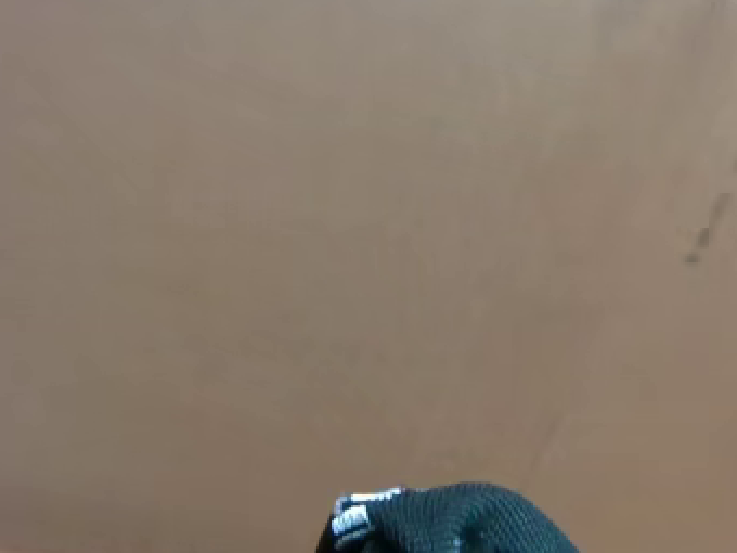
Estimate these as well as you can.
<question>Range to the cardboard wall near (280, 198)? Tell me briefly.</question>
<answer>Somewhere near 59.8 centimeters.</answer>
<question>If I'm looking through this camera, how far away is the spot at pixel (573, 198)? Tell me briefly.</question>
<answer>Maybe 60.8 centimeters.</answer>
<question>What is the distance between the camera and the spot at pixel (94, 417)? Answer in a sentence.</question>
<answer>I'd say 70.5 centimeters.</answer>
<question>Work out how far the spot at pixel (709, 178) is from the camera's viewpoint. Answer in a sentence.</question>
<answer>It's roughly 60.3 centimeters from the lens.</answer>
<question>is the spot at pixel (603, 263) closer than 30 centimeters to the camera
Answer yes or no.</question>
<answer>No.</answer>
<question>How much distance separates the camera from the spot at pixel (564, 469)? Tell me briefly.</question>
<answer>77.6 centimeters, roughly.</answer>
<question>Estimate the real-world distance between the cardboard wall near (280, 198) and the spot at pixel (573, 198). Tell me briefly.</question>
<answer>Approximately 25.1 centimeters.</answer>
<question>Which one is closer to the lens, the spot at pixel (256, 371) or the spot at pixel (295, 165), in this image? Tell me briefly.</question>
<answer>the spot at pixel (295, 165)</answer>
